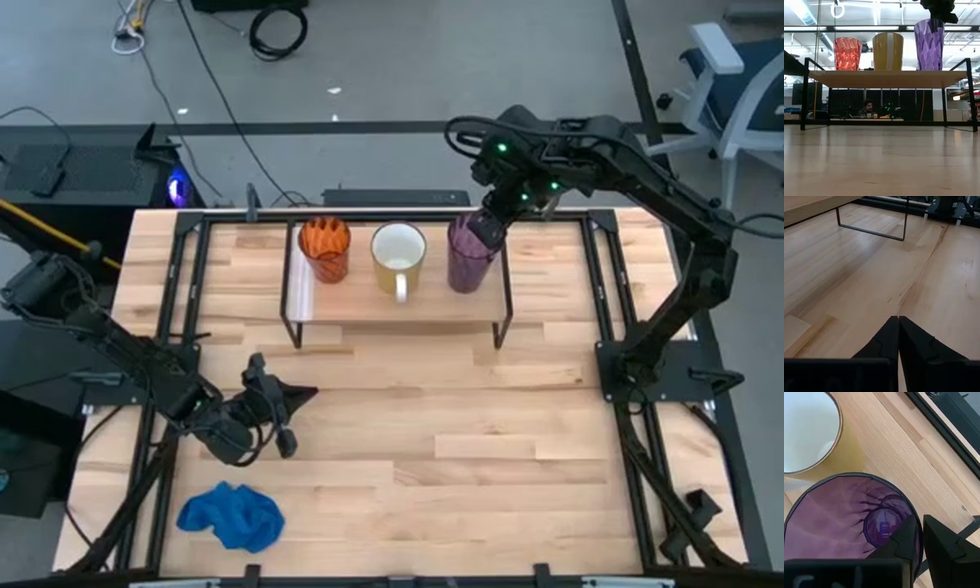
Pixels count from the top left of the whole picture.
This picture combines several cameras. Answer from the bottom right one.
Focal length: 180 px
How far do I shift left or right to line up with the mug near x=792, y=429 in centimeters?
11.8 left

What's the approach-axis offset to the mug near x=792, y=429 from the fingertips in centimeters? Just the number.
8.0

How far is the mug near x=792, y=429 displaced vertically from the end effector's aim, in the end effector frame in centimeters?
5.2 up

